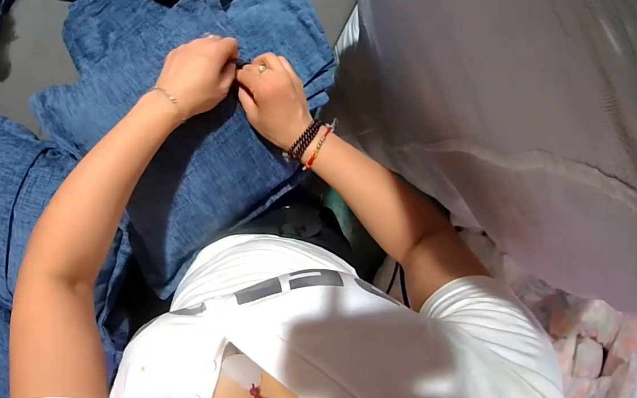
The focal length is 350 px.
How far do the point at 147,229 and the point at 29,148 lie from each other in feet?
0.74

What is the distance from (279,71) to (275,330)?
0.29m

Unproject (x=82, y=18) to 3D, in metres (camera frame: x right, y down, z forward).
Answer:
(-0.390, -0.309, 0.442)

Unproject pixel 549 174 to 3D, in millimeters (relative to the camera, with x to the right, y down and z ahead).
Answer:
(155, -10, 195)

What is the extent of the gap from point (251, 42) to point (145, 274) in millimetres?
392

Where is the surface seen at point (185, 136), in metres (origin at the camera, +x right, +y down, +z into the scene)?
(-0.153, -0.073, 0.384)

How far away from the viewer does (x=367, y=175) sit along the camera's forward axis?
0.40 m

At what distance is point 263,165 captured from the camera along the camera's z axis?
0.45m

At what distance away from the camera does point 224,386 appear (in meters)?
0.21

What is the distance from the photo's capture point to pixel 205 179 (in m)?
0.40

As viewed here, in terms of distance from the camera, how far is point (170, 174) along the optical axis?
0.39 meters

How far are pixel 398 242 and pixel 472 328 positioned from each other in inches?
7.78

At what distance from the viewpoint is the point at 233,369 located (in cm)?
22.0

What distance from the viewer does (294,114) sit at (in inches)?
15.76

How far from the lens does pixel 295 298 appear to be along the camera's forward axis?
0.792ft

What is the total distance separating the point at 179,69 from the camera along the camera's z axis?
1.081ft
